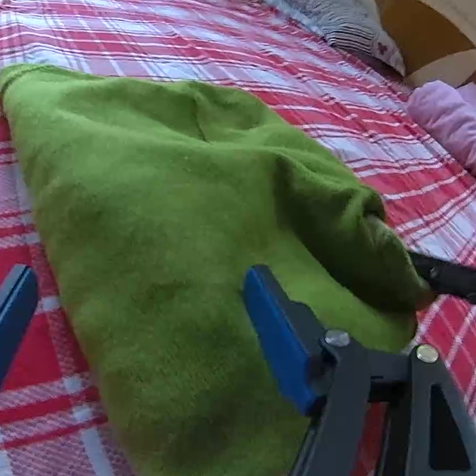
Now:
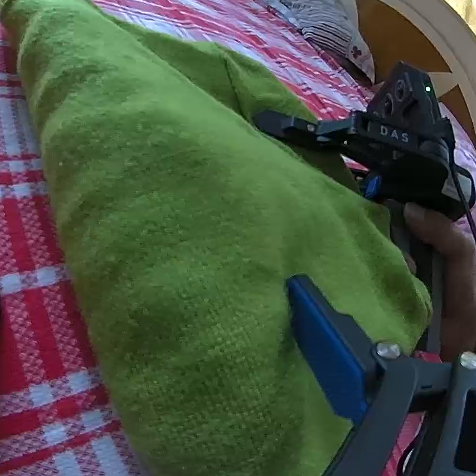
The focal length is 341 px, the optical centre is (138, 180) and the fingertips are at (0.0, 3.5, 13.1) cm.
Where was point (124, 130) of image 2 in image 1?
[100, 191]
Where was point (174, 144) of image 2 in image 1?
[142, 194]
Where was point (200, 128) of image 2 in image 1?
[166, 176]
